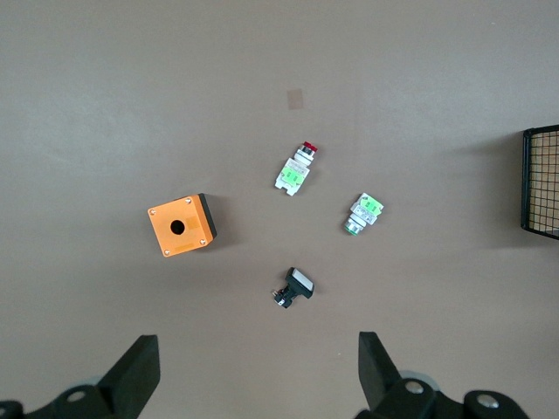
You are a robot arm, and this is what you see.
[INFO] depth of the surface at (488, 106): 20.1 inches.
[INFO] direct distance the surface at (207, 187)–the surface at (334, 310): 11.6 inches.
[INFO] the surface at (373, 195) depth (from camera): 21.2 inches.
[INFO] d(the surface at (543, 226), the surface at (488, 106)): 8.1 inches.
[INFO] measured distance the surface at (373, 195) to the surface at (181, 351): 16.9 inches.
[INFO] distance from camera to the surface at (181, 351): 23.5 inches.
